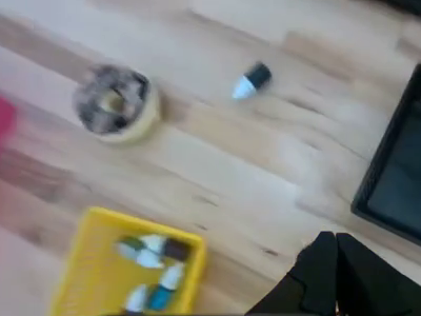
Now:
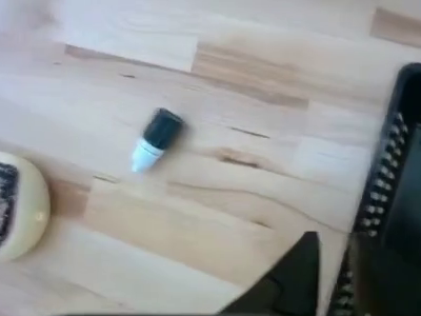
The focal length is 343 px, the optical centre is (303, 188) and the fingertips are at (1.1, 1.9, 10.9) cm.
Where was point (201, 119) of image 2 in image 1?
[283, 76]
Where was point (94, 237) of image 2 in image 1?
[188, 138]
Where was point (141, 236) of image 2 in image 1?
[225, 143]
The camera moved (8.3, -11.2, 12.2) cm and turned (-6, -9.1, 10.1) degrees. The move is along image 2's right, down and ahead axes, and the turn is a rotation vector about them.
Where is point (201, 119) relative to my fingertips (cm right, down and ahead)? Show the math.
Match in image 1: (283, 76)
Lens distortion: small
With the camera's turn undone = (283, 76) rotated by (6, 9.1, -10.1) degrees = (314, 36)
Parallax in x = 314 - 201 = 113 px
Pixels from centre = 314 - 303 = 11 px
Depth = (focal length · move right - pixels from centre · move ahead) / parallax = (343 · 8.3 - 11 · 12.2) / 113 = (2846.9 - 134.2) / 113 = 2712.7 / 113 = 24.0 cm
Right of the camera = (x - centre x) · depth / focal length = (201 - 303) · 24.0 / 343 = -7.1 cm
Down from the camera = (y - centre y) · depth / focal length = (119 - 188) · 24.0 / 343 = -4.8 cm
Offset = (right, down, depth) - fingertips = (-7.1, -4.8, 24.0) - (1.1, 1.9, 10.9) = (-8.2, -6.7, 13.1) cm
Would closing now pinch that exact spot? no
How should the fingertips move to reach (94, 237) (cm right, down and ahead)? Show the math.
Match in image 1: (188, 138)
Lens distortion: small
With the camera's turn undone = (188, 138) rotated by (6, 9.1, -10.1) degrees = (235, 120)
Parallax in x = 235 - 94 = 141 px
Pixels from centre = 235 - 303 = -68 px
Depth = (focal length · move right - pixels from centre · move ahead) / parallax = (343 · 8.3 - (-68) · 12.2) / 141 = (2846.9 - (-829.6)) / 141 = 3676.5 / 141 = 26.1 cm
Right of the camera ≈ -16.1 cm
Down from the camera ≈ 3.7 cm
Offset = (right, down, depth) - fingertips = (-16.1, 3.7, 26.1) - (1.1, 1.9, 10.9) = (-17.2, 1.8, 15.2) cm
Would closing now pinch that exact spot? no
